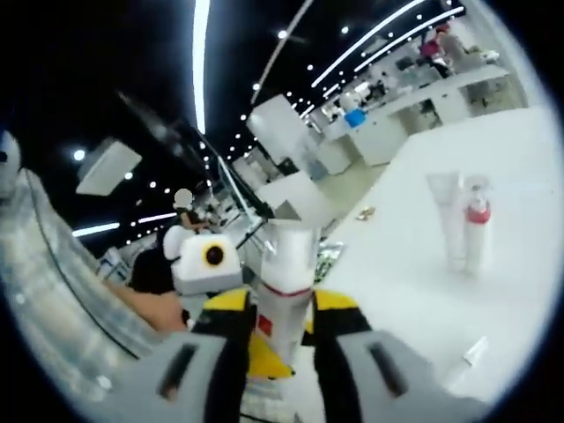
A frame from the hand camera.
**How far do you reckon the bottle at x=286, y=282 is from point x=270, y=251?**
19 mm

**please estimate depth for the bottle at x=286, y=282**
94 mm

**How much greater is the camera distance to point x=191, y=250 than to point x=217, y=320?**
91 mm

**Depth check: is point x=269, y=70 in front of point x=270, y=251 from the camera's point of view? Reply YES or NO.**
NO

**Checking: how far is point x=370, y=165 from my camera right now?**
2759 mm

**How far is point x=166, y=252 from where the picture was taken?**
170 mm

